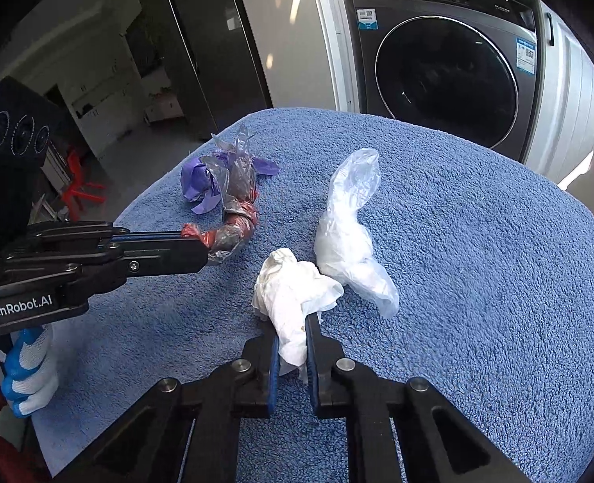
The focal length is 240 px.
- In this image, is the point at (301,457) over 5 centimeters away from the camera? Yes or no?
- Yes
- Distance from camera: which is greater, the point at (489,186) or the crumpled white tissue at (291,290)?
- Between the crumpled white tissue at (291,290) and the point at (489,186), the one that lies farther from the camera is the point at (489,186).
- Is the point at (244,252) farther from the camera than the purple plastic bag at (201,180)? Yes or no?
- No
- Measure how far the point at (147,149) and the purple plastic bag at (201,180) are from each other. Give it in cm.
- Measured point to point, the point at (147,149) and the purple plastic bag at (201,180) are 259.5 centimeters apart.
- At what distance from the camera does the blue towel at (471,298) appear? Give it in cm.
- In camera coordinates, the blue towel at (471,298) has a depth of 11.6 centimeters.
